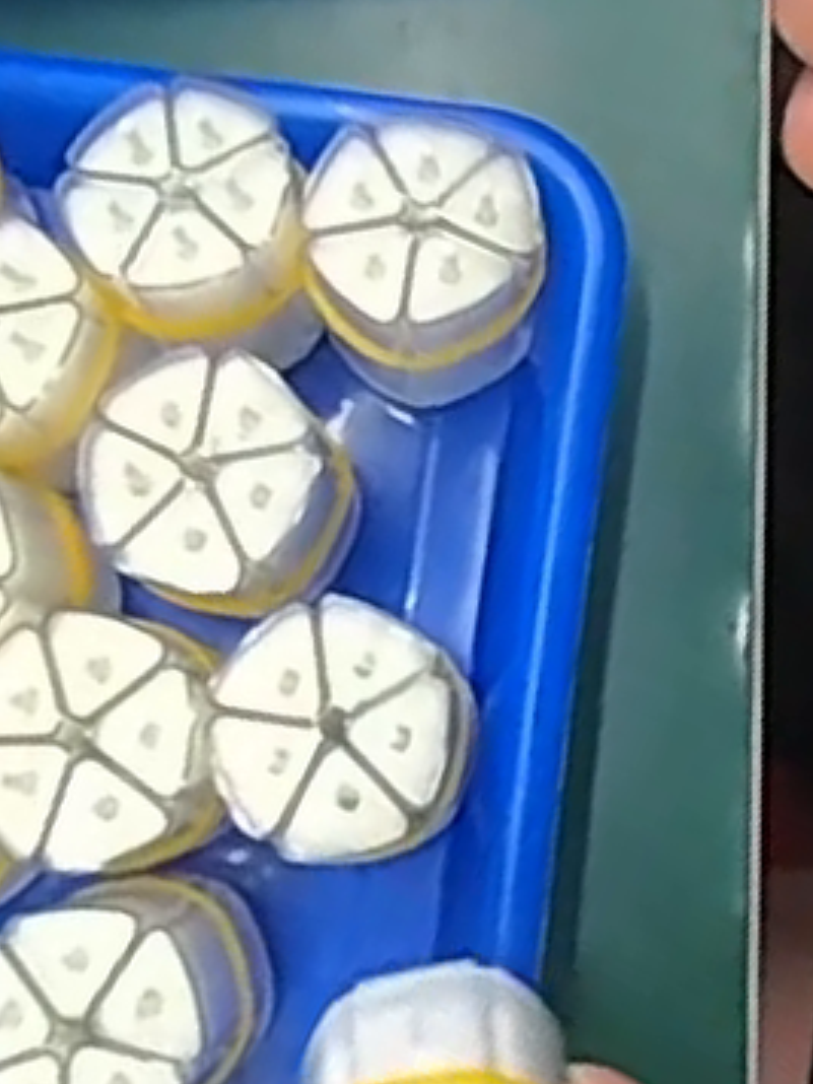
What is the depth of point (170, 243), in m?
0.300
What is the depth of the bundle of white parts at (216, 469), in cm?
30.8
